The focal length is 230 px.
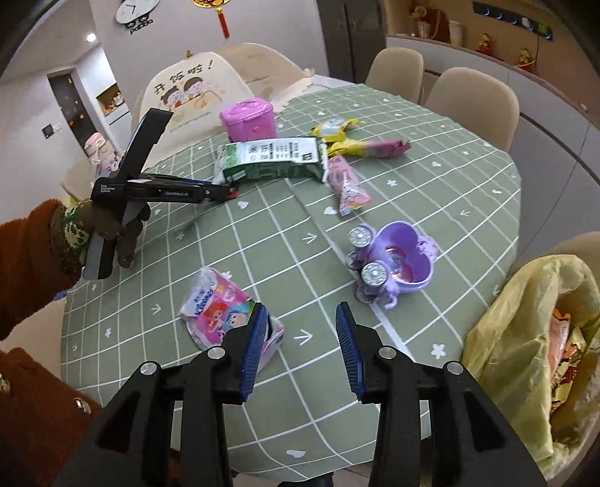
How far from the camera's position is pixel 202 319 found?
0.650 ft

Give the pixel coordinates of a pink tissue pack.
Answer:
(218, 311)

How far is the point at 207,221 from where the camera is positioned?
30.2 centimetres

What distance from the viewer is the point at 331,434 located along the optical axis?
140 mm

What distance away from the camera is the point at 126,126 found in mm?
2621

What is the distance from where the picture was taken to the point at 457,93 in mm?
567

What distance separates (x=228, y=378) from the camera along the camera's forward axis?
0.068 metres

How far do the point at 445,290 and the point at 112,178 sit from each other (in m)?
0.350

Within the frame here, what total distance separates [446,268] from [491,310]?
0.068 metres

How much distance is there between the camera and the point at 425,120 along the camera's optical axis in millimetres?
400

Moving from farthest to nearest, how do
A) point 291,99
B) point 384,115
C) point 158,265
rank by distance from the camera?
point 291,99 > point 384,115 > point 158,265

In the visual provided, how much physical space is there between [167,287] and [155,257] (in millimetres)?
65

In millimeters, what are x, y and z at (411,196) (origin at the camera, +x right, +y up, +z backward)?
(142, 71, -269)

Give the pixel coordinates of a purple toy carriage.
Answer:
(394, 259)

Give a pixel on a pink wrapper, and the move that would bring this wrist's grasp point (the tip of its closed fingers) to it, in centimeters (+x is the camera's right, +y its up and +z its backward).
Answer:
[347,184], offset (5.8, 12.2, -14.9)

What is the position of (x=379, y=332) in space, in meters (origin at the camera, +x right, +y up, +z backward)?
(0.068, -0.069, -0.183)

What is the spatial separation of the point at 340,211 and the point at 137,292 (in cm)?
28.4

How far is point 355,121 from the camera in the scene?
1.299 feet

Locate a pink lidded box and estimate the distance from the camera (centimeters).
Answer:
(248, 118), 30.1 centimeters

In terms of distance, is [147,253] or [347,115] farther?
[347,115]

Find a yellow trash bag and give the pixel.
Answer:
(525,318)

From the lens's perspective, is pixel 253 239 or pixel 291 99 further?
pixel 291 99

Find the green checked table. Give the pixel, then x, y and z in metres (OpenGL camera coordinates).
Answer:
[281, 240], at (-0.021, 0.013, -0.259)
